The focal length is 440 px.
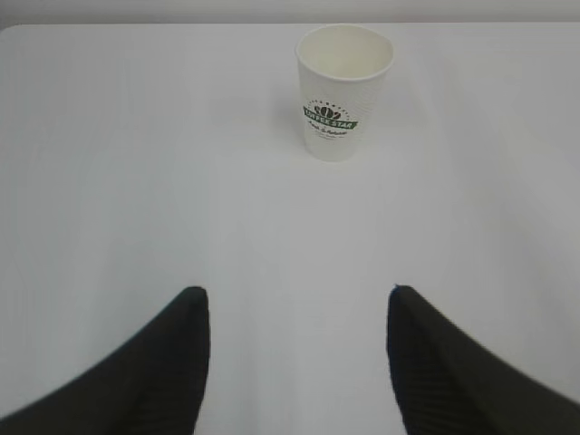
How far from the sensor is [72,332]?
0.353m

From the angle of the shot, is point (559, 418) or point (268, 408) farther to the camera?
point (268, 408)

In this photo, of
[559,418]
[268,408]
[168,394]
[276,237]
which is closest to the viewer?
[559,418]

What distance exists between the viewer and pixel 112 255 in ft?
1.311

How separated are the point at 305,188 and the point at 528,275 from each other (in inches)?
8.75

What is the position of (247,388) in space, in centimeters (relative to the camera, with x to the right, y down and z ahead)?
(-3.1, 13.8, 33.2)

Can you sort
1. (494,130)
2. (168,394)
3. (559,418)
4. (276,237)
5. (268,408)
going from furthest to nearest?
(494,130) → (276,237) → (268,408) → (168,394) → (559,418)

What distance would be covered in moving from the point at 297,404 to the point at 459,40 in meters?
0.554

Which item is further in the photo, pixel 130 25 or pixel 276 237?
pixel 130 25

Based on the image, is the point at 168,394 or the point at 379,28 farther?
the point at 379,28

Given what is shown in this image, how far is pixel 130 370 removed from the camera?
0.257 feet

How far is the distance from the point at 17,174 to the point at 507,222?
0.492 m

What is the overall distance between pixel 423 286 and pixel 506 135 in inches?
9.62

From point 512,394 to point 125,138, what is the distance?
1.591ft

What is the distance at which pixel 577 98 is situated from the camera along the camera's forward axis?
0.576 meters

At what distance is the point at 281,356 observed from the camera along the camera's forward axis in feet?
1.144

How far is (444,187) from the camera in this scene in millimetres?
473

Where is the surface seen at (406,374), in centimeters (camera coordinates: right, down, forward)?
(2.6, 3.9, 10.2)

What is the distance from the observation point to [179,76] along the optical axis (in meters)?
0.567

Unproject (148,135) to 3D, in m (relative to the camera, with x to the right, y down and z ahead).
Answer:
(-0.158, -0.075, 0.498)

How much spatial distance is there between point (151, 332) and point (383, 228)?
0.362 meters

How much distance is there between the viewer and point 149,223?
424 millimetres

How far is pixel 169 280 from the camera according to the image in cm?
38.6
